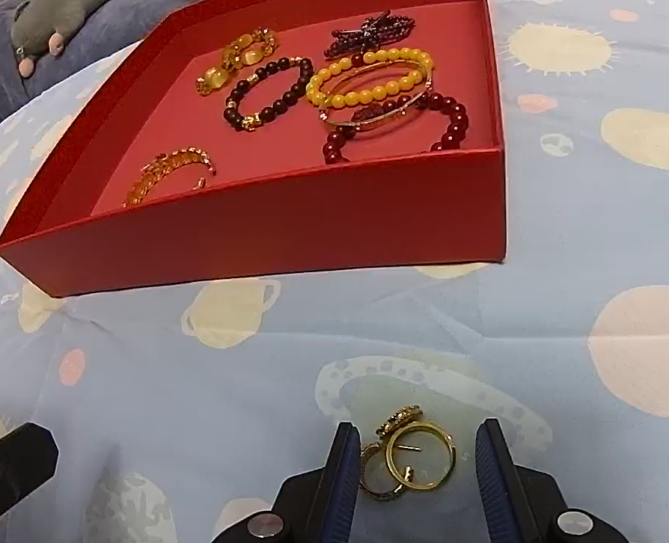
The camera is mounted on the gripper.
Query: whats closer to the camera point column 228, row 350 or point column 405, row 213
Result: Should be point column 405, row 213.
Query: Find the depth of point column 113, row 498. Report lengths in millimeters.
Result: 150 mm from the camera.
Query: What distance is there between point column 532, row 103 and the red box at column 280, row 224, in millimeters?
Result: Straight line: 136 mm.
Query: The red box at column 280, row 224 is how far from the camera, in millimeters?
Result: 154 mm, roughly.
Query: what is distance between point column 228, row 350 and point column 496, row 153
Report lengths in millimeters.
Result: roughly 115 mm
